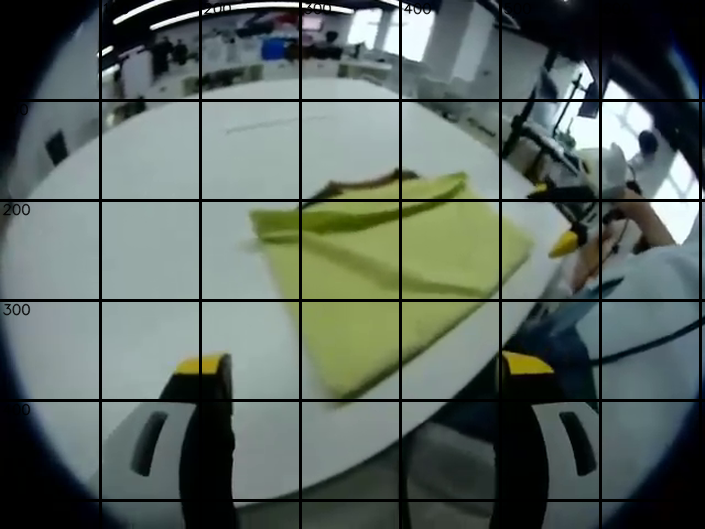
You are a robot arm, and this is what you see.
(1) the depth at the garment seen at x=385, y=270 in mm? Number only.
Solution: 231
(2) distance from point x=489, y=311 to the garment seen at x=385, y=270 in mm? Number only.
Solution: 127
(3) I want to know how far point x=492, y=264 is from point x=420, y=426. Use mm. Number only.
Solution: 214
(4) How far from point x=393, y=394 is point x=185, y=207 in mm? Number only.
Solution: 318
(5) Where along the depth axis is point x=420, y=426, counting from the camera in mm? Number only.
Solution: 151
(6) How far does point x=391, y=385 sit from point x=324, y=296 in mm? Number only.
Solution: 94
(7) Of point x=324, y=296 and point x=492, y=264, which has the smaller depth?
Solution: point x=324, y=296
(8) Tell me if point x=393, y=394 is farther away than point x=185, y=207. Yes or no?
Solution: no
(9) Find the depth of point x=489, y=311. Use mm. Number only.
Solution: 230
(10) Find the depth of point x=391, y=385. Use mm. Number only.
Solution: 167
